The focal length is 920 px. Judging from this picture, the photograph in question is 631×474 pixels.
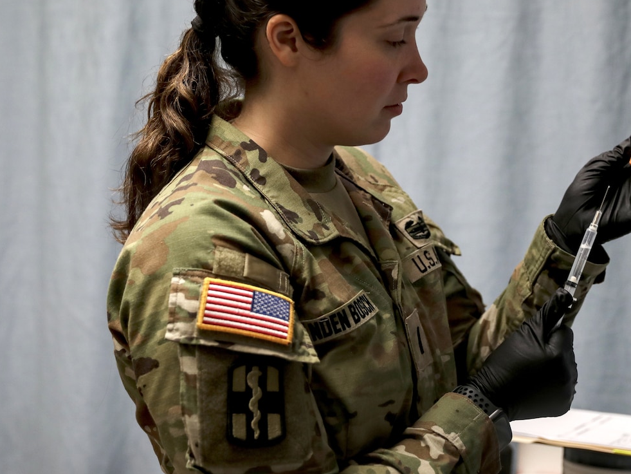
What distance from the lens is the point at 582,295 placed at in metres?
1.24

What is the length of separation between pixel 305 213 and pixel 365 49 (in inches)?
7.9

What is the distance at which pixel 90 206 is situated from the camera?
227 centimetres

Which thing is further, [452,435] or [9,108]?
[9,108]

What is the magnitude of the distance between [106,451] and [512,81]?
129 centimetres

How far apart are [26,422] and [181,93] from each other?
1482 millimetres

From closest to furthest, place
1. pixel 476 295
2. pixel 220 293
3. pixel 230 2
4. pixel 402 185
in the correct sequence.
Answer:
pixel 220 293
pixel 230 2
pixel 476 295
pixel 402 185

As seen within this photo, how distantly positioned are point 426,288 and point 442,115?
0.85 meters

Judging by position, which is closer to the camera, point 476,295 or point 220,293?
point 220,293

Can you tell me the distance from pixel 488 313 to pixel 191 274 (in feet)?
1.74

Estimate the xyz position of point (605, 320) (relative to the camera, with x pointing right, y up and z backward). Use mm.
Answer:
(594, -171, -1852)

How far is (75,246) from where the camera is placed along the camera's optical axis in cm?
228

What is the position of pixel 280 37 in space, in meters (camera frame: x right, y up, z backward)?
(-0.04, 0.23, -1.05)

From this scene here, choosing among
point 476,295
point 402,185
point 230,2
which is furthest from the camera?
point 402,185

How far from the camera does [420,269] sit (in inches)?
47.8

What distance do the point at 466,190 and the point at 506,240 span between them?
140 millimetres

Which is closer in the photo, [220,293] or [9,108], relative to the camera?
[220,293]

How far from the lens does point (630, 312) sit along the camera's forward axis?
1.84m

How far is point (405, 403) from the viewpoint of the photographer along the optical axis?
107 centimetres

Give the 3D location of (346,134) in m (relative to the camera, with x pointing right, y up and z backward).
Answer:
(0.04, 0.12, -1.09)

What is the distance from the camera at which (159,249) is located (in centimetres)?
95

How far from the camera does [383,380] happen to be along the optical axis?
3.37ft

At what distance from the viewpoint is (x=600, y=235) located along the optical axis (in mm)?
1219
